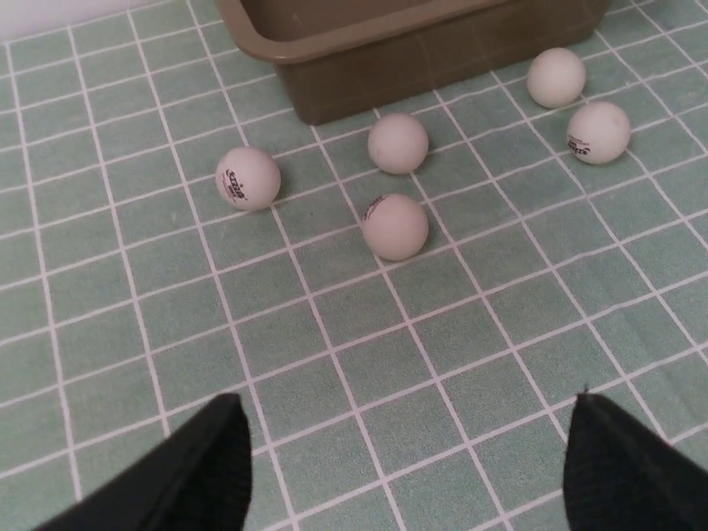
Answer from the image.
Pixel 319,198: more than 570 millimetres from the lens or not? -> no
From the camera, how far is pixel 389,70 (millimeters)? Digits only. -> 448
So how far away from us is pixel 43,315 in this picture (millimeters)? Digits only. -> 404
Determine whether pixel 365,53 is positioned farther from the camera than pixel 407,431. -> yes
Which is more close to camera, pixel 265,468 or pixel 381,186? -> pixel 265,468
How far from pixel 365,53 is pixel 319,198 (millimeters)? Digits only. -> 96
Estimate the real-world distance between pixel 407,431 and pixel 389,70. Give it in millimeters. Digits only. -> 239
Please compute the straight-line distance between pixel 265,468 and pixel 381,186. Give it in millimeters. Digits only. -> 197
